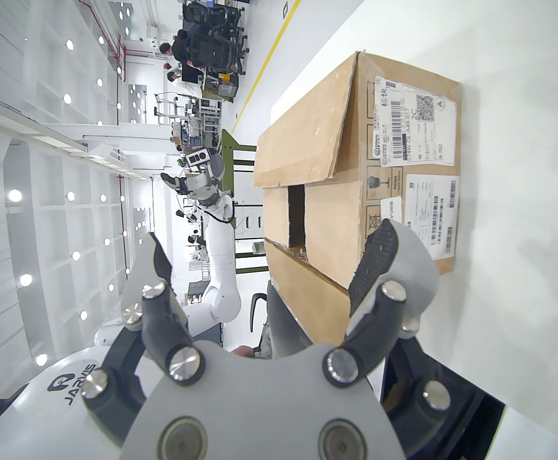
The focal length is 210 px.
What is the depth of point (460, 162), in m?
0.24
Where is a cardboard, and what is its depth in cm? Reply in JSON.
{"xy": [318, 146], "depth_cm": 23.1}
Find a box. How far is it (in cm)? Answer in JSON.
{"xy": [322, 177], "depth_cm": 21.6}
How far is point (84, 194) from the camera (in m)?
5.48
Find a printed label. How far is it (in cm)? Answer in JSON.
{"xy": [430, 197], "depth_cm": 22.9}
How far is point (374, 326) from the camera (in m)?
0.06
